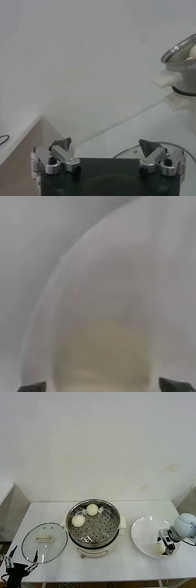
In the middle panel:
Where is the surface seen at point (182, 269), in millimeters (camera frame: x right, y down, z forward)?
(71, -20, 259)

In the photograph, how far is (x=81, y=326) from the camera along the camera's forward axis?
0.243 meters

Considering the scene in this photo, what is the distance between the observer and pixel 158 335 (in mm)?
259

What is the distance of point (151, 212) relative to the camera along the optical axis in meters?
0.240

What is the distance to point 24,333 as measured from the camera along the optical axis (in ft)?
0.807

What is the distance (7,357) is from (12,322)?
0.029m

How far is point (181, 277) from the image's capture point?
259 millimetres

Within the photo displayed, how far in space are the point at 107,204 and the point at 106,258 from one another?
0.049 m

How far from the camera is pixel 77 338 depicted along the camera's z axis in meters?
0.243

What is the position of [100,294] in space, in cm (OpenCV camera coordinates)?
(0.2, 0.1, 24.6)

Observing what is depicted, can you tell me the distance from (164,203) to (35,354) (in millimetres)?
152

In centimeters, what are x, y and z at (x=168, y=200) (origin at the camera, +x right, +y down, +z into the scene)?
(5.4, -7.1, 24.0)

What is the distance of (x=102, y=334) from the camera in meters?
0.249

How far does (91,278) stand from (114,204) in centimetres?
6.8

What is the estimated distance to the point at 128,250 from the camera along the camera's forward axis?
9.63 inches

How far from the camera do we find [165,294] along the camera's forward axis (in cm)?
25.8

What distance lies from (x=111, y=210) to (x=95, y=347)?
115 mm

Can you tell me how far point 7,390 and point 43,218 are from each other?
0.470 feet
